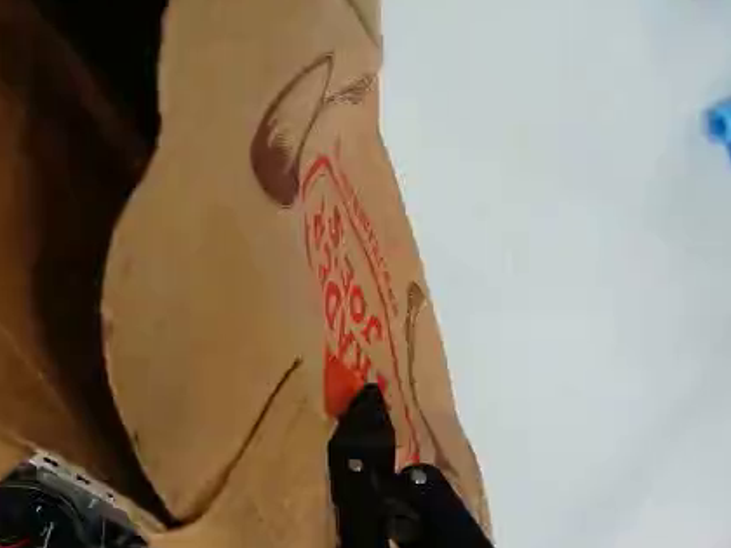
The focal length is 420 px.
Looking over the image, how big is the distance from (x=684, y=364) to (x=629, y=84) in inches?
19.94

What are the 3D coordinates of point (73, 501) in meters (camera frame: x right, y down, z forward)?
(-0.414, 0.324, 0.532)

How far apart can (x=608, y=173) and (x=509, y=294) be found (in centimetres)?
24.1

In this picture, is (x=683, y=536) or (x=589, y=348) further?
(x=683, y=536)

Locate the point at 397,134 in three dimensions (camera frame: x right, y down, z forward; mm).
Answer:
(44, -201, 628)

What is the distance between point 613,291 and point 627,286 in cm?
2.6

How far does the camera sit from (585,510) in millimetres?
836

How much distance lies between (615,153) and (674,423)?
53.2cm

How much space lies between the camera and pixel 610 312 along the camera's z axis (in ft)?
2.481

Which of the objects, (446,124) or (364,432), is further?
(446,124)

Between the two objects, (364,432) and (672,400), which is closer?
(364,432)

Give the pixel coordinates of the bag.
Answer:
[213,270]

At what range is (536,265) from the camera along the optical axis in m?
0.711

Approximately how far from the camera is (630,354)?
783mm

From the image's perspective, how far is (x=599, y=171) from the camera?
0.702m

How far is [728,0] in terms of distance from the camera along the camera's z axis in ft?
2.268

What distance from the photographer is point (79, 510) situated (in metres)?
0.533

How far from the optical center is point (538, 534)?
82.5cm
